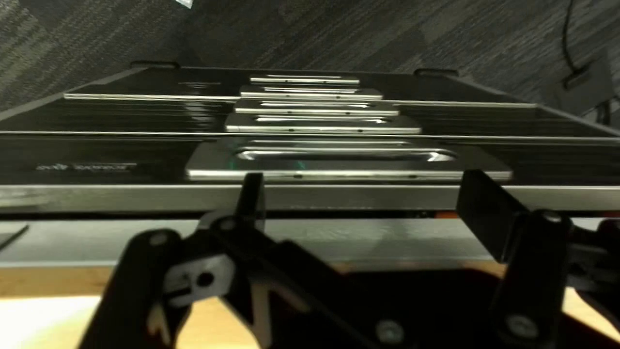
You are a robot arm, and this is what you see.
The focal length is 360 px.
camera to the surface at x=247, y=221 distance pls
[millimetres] About 115 millimetres
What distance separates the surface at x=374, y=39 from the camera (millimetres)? About 1006 millimetres
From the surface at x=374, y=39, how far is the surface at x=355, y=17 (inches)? About 3.1 inches
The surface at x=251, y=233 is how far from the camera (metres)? About 0.104 metres
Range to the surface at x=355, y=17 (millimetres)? About 984 millimetres
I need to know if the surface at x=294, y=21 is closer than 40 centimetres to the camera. No
